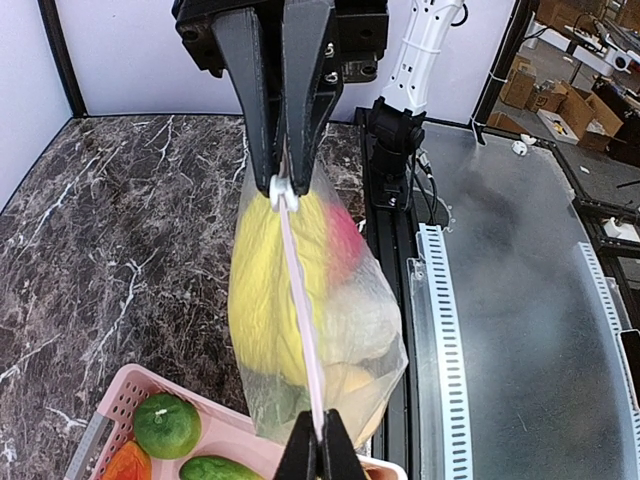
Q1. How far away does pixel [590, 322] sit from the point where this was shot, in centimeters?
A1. The camera sees pixel [590, 322] at a depth of 44.7 centimeters.

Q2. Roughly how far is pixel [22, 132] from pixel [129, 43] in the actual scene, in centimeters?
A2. From pixel [22, 132] to pixel [129, 43] it is 31.4 centimeters.

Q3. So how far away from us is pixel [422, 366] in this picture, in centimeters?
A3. In camera coordinates, pixel [422, 366] has a depth of 40.0 centimeters.

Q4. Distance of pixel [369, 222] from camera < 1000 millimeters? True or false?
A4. true

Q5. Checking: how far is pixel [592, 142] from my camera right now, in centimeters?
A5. The range from the camera to pixel [592, 142] is 229.4 centimeters.

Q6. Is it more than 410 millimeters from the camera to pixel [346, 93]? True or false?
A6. true

